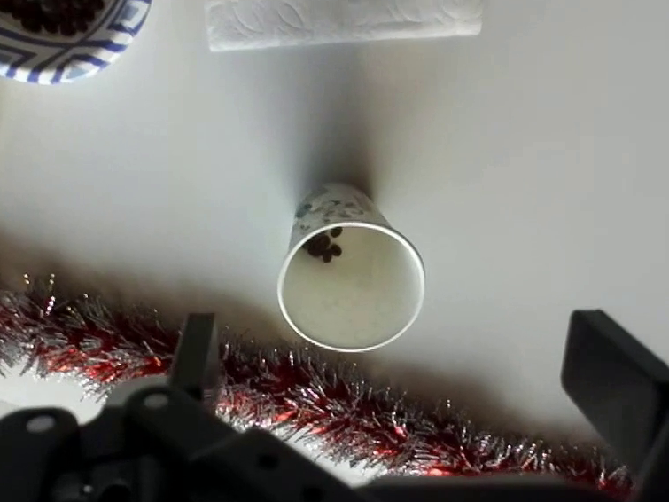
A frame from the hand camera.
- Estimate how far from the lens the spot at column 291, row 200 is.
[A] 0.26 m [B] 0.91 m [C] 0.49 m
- [C]
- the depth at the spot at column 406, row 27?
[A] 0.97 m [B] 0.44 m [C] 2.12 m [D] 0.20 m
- [B]
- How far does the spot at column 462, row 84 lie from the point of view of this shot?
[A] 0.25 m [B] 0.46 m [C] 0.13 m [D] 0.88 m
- [B]
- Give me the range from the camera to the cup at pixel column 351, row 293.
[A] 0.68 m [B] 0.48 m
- [B]
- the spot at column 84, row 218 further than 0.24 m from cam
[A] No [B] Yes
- [B]
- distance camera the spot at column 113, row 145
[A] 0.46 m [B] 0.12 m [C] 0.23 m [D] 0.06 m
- [A]
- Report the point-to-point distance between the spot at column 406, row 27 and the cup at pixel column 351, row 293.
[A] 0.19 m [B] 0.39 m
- [A]
